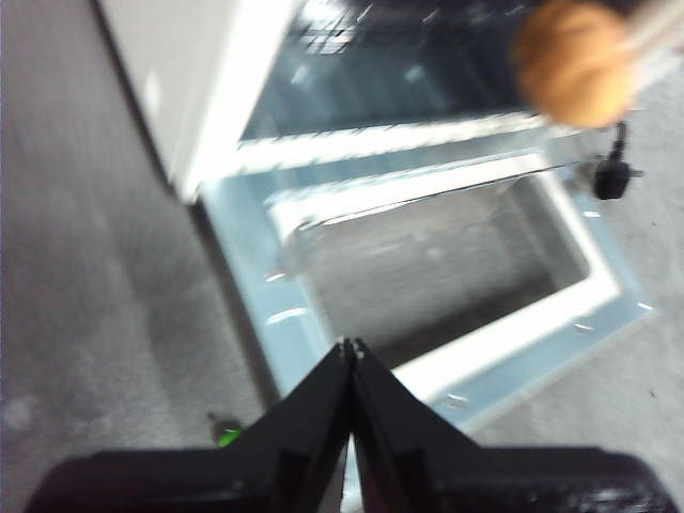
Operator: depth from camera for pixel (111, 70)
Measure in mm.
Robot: 294
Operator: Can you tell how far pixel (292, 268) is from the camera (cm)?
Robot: 24.9
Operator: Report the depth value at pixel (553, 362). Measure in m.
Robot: 0.297
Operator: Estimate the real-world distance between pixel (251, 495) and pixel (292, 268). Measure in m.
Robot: 0.199
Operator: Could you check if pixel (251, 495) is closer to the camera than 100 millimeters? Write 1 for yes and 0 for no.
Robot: 1
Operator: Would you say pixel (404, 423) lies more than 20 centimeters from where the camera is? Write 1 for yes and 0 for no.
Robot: 0
